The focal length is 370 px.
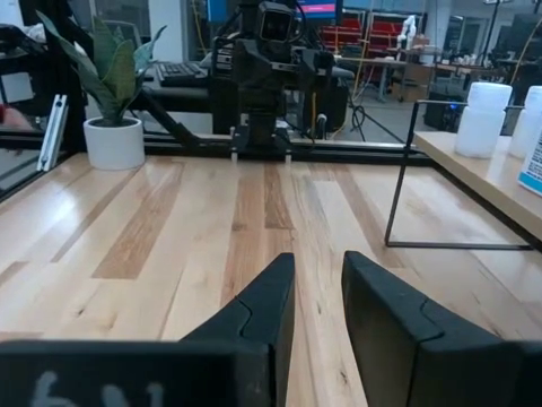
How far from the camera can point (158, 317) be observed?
306 millimetres

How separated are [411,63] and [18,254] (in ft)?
13.368

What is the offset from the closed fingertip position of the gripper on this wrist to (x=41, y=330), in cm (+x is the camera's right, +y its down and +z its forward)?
(-19.4, 8.0, 18.1)

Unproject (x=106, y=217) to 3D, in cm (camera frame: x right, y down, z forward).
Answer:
(-20.3, 1.8, 45.8)

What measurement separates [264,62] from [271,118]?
20.1 cm

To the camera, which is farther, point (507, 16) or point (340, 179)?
point (507, 16)

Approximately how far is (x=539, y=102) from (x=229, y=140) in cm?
59.7

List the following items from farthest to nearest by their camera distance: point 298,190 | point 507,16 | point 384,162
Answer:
1. point 507,16
2. point 384,162
3. point 298,190

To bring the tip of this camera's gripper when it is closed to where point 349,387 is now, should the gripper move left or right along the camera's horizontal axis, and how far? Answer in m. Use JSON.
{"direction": "right", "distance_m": 0.041}

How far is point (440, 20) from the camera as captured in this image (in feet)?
11.651

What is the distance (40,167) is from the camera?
0.671m

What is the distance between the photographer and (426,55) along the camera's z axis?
12.103 ft

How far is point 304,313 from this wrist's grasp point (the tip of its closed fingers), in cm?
22.4

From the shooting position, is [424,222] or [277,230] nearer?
[277,230]

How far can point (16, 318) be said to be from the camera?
299 millimetres

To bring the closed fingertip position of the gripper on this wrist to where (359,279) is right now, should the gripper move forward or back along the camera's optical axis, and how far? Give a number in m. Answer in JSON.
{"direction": "back", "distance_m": 0.020}

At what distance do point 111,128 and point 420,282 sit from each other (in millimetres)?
577

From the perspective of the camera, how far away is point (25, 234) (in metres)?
0.413

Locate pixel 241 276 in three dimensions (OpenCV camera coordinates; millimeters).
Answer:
(-29, 72, 363)

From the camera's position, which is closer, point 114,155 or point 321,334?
point 321,334

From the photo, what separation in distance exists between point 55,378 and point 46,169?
29.37 inches

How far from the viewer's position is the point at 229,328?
6.2 centimetres

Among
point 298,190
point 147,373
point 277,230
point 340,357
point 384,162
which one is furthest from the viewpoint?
point 384,162

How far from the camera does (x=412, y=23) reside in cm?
363.0

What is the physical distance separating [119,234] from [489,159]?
391mm

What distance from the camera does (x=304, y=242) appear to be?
427 mm

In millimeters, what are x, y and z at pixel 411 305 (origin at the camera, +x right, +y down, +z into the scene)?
(27, 20, 69)
